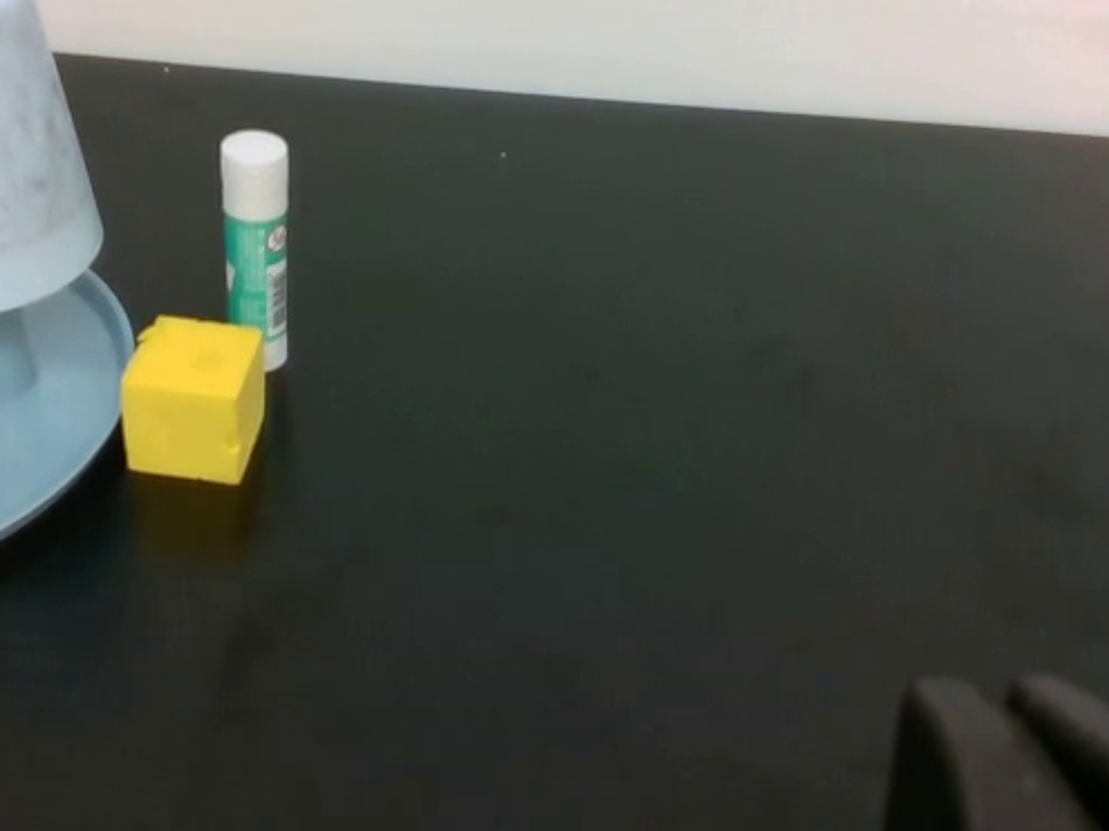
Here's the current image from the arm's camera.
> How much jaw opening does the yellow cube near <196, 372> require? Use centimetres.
3.9 centimetres
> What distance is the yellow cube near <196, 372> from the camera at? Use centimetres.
34.3 centimetres
